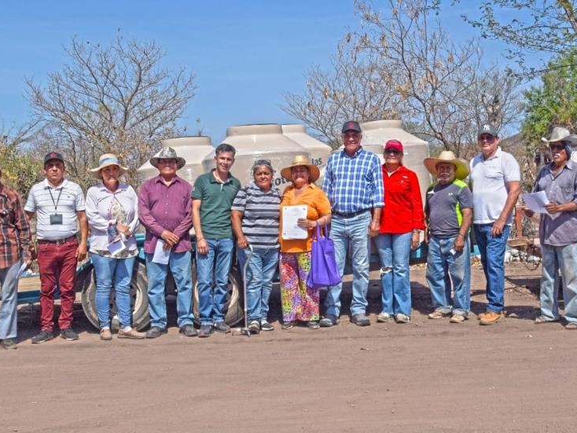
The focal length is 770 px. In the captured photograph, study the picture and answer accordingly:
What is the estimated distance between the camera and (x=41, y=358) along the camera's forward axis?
696 centimetres

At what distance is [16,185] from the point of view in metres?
17.3

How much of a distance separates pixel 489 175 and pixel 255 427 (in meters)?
3.98

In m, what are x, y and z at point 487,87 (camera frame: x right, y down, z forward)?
(5.85, -3.80, 22.37)

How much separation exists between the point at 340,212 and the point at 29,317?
152 inches

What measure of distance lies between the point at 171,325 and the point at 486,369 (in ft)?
12.0

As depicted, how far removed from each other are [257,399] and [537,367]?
2.23 meters

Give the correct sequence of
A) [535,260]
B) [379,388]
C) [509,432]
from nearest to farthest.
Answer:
[509,432] → [379,388] → [535,260]

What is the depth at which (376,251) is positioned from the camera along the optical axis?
26.6 ft

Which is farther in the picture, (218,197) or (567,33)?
(567,33)

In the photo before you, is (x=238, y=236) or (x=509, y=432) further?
(x=238, y=236)

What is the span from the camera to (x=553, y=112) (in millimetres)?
29120

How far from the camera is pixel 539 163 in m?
20.2

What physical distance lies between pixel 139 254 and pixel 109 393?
2.42 meters

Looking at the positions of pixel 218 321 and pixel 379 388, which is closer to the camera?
pixel 379 388

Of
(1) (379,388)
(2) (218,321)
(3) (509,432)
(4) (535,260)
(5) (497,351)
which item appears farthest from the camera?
(4) (535,260)

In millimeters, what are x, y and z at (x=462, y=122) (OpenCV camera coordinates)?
(4356, -2358, 19052)

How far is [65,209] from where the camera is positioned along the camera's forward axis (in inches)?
295

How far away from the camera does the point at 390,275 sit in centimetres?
787

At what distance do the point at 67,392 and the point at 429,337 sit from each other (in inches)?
130

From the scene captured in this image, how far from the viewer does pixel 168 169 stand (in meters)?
7.57

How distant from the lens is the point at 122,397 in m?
5.58

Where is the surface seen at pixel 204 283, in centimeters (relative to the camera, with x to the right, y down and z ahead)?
(-82, 66, 759)
